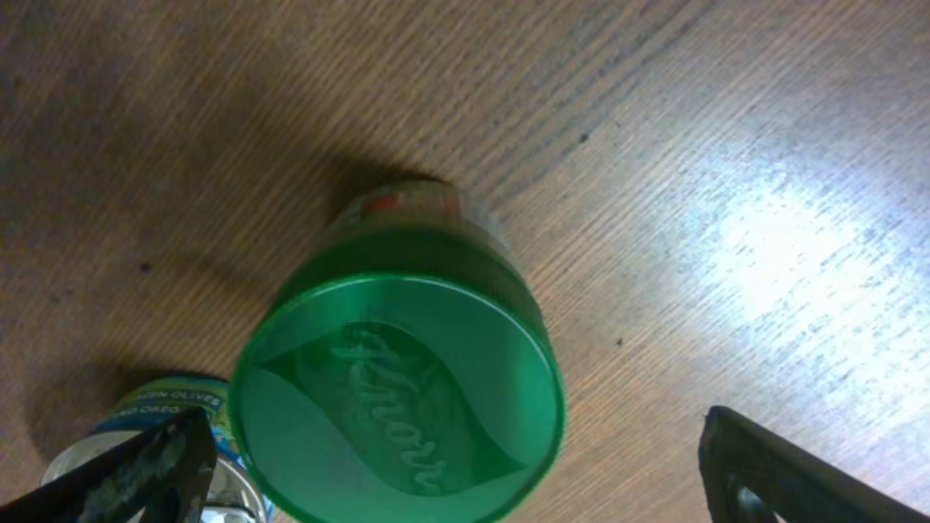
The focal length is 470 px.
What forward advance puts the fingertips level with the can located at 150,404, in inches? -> 2.2 in
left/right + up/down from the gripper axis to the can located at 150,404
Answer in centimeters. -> 10.9 cm left, 4.2 cm down
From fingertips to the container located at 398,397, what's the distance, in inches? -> 0.6 in
